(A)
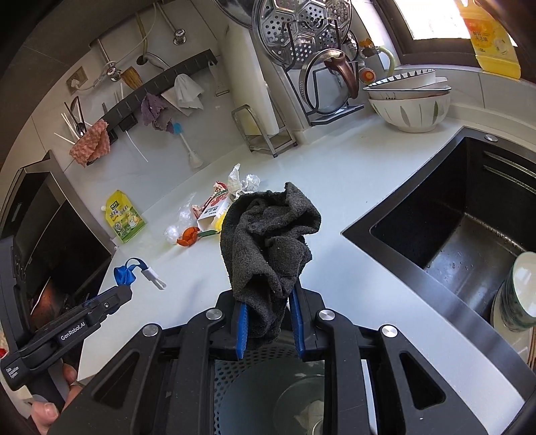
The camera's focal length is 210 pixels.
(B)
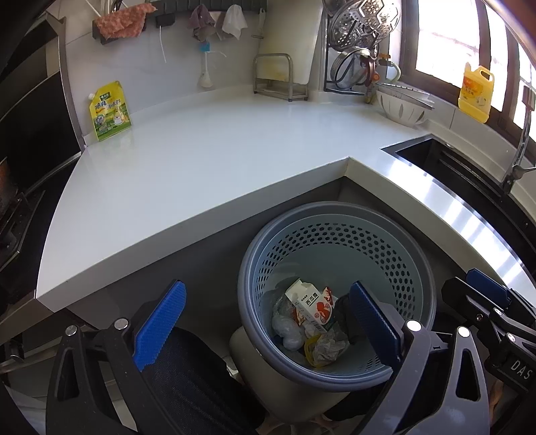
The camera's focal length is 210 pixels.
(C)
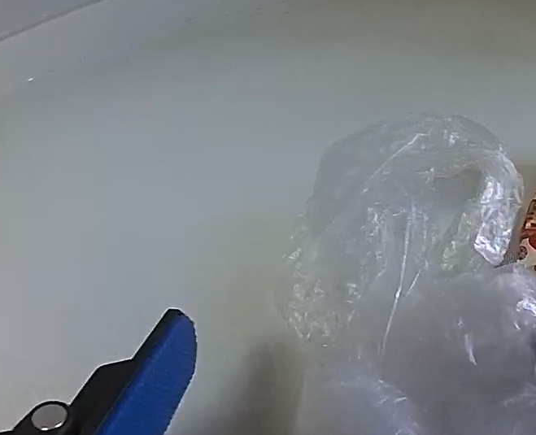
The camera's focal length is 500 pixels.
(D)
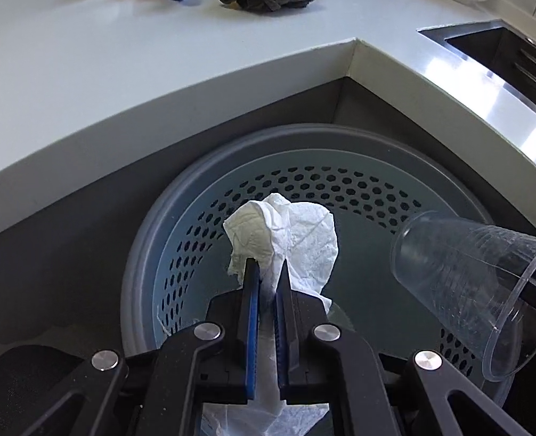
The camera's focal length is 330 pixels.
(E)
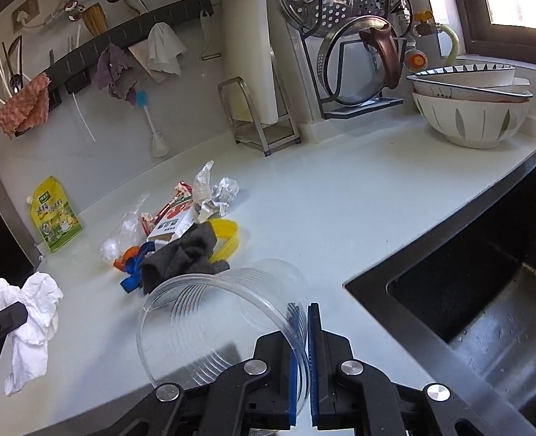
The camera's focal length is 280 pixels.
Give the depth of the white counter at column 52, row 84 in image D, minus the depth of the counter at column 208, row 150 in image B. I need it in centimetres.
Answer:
-15.3 cm
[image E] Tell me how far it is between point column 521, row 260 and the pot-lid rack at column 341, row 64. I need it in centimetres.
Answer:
about 44.9 cm
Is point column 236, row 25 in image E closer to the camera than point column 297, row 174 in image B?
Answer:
no
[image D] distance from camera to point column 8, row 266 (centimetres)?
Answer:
about 15.3 cm
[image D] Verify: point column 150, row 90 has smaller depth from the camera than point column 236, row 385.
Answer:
no
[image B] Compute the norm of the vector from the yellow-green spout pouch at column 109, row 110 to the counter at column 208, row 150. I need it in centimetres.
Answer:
about 48.1 cm
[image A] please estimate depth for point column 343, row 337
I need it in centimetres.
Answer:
about 6.3 cm
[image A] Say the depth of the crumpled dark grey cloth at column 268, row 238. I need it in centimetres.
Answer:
about 10.5 cm
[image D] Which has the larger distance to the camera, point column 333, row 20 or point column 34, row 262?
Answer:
point column 333, row 20
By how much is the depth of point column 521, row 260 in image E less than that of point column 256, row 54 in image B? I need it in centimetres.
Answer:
26.3 cm
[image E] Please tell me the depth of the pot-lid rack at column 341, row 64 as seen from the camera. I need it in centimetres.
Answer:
about 38.3 cm
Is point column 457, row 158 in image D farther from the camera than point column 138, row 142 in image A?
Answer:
no
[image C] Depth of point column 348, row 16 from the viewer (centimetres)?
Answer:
about 33.4 cm
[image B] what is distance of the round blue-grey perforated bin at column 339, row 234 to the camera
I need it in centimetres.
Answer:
about 34.9 cm
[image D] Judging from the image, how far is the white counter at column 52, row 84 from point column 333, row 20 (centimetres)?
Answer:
about 22.6 cm
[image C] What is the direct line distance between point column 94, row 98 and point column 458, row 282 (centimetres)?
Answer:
about 27.3 cm
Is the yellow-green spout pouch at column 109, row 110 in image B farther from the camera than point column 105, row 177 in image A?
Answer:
no
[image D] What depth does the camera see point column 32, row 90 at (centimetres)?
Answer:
about 14.8 cm
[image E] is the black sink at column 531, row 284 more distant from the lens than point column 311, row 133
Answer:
no
